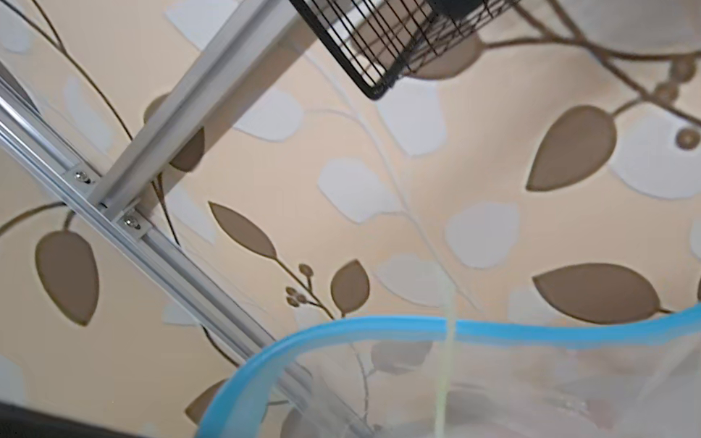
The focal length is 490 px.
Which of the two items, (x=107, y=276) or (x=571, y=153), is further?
(x=107, y=276)

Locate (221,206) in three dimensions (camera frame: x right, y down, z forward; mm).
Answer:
(-127, -8, 580)

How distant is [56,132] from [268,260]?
0.248m

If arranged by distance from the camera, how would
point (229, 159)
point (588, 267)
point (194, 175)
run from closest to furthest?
point (588, 267) < point (229, 159) < point (194, 175)

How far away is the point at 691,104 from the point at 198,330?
59.3 cm

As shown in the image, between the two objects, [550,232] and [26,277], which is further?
[26,277]

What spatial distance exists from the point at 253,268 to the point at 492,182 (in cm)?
32.3

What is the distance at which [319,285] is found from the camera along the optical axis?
0.580m

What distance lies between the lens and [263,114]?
1.580 ft

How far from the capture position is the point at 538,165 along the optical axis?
376 mm

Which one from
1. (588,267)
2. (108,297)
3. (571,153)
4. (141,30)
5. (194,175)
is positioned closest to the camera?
(571,153)

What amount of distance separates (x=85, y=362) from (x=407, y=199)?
0.383 metres

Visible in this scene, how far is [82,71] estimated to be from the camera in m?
0.563

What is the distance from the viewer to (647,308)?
0.389 metres

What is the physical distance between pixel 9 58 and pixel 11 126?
6.3cm

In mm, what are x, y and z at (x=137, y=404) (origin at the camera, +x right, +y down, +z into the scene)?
(-225, 196, 594)

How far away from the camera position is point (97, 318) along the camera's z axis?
0.609m

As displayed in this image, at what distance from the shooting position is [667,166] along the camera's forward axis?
325mm

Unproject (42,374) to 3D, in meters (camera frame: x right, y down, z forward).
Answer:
(-0.291, 0.150, 0.561)

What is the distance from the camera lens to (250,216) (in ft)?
1.864

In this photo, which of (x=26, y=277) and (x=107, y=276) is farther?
(x=107, y=276)

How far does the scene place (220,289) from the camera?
2.184 feet

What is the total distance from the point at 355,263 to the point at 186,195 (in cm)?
19.7
